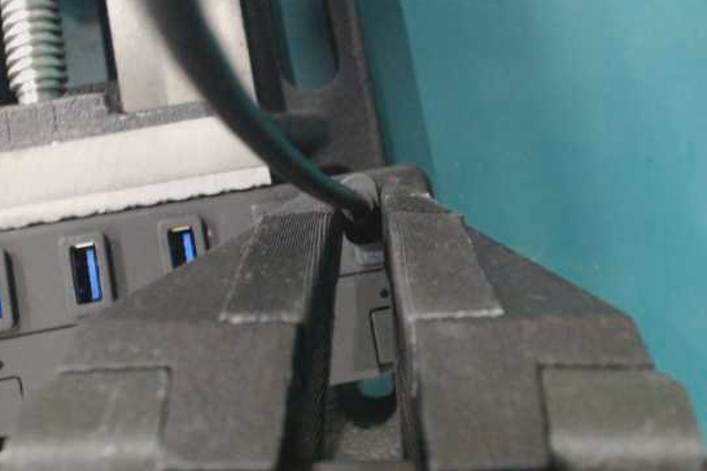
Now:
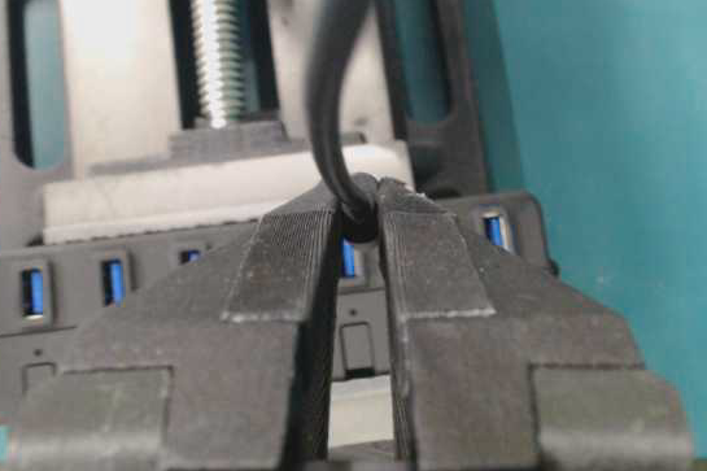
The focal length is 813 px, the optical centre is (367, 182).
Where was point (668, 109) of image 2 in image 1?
[596, 58]
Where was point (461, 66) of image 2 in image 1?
[345, 18]
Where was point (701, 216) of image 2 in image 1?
[639, 180]
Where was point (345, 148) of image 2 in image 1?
[185, 121]
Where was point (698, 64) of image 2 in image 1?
[629, 3]
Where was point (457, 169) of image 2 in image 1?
[345, 141]
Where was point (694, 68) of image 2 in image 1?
[624, 7]
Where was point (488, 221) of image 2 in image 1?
hidden
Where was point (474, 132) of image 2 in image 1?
[364, 96]
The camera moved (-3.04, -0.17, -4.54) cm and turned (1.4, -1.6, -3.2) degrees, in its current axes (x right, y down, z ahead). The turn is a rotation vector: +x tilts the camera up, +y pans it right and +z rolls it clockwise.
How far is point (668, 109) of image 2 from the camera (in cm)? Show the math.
Same point in image 1: (596, 58)
Lens distortion: small
With the camera's turn undone = (596, 58) rotated by (-1.4, 1.6, 3.2) degrees = (626, 91)
Shift in x = 626 − 668 = -42 px
Pixels from centre = 626 − 367 = 259 px
Depth = (focal length × move right − pixels from centre × move ahead) / shift = (813 × (-3.04) − 259 × (-4.54)) / (-42) = (-2471.52 − (-1175.86)) / (-42) = -1295.66 / (-42) = 30.8 cm
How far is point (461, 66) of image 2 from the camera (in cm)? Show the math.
Same point in image 1: (345, 18)
Lens distortion: small
With the camera's turn undone = (345, 18) rotated by (-1.4, 1.6, 3.2) degrees = (376, 38)
Shift in x = 376 − 461 = -85 px
Pixels from centre = 376 − 367 = 9 px
Depth = (focal length × move right − pixels from centre × move ahead) / shift = (813 × (-3.04) − 9 × (-4.54)) / (-85) = (-2471.52 − (-40.86)) / (-85) = -2430.66 / (-85) = 28.6 cm
